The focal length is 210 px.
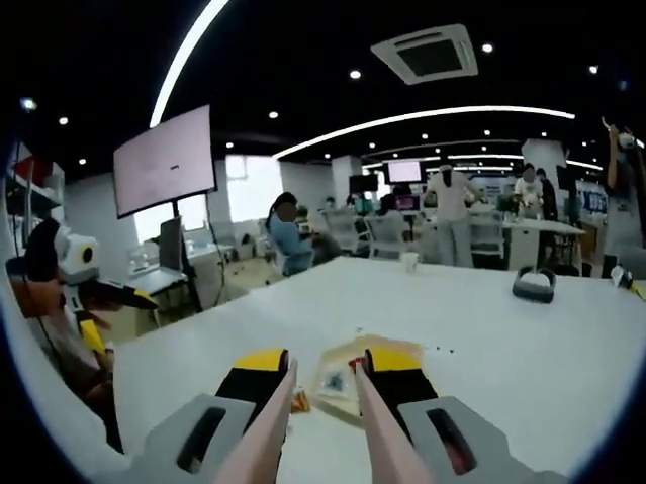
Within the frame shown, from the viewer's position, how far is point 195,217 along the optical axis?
4.168 metres

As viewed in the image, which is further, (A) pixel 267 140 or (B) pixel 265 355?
(A) pixel 267 140

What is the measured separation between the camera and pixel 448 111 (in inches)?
107.06

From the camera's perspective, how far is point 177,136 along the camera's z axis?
61.1 centimetres

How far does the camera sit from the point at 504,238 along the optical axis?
1828 mm

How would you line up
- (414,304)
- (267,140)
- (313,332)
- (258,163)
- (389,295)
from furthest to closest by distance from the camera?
(258,163) → (267,140) → (389,295) → (414,304) → (313,332)

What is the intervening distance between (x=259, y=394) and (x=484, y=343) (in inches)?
19.19

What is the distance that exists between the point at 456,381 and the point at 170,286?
2.945 feet

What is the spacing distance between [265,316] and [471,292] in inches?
26.02

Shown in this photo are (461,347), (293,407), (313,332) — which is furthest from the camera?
(313,332)

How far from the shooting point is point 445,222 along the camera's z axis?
202.9 centimetres

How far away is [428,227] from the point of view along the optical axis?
92.73 inches

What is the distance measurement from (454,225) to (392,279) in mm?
1639

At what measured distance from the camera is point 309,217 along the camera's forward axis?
357.9 centimetres

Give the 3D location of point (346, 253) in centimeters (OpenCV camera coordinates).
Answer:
(27.0, 12.9, 247.9)

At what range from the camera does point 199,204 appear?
13.873ft

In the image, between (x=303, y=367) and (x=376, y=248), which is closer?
(x=303, y=367)

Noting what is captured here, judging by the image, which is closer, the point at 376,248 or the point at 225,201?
the point at 376,248

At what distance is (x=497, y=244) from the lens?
1917 mm

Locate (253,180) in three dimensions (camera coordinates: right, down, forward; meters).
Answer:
(-1.803, -1.604, 5.184)

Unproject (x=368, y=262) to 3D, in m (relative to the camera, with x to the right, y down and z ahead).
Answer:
(0.228, 0.101, 1.054)

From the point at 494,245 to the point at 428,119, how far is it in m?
3.339

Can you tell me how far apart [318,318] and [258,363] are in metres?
0.509
